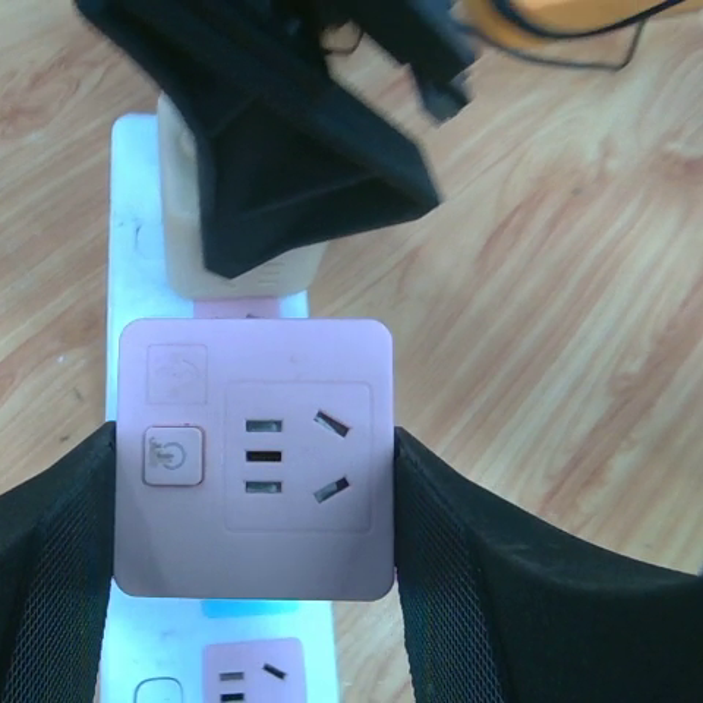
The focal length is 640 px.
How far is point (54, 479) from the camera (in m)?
0.11
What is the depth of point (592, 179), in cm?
33.3
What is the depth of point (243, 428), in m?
0.13
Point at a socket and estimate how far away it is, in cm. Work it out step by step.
Location: (267, 526)
Edge pixels: (254, 320), (254, 598)
Apparent size = 598 - 320 = 278 px
Actual size ≈ 5.6 cm
Depth = focal length × actual size / apparent size = 640 × 5.6 / 278 = 12.9 cm
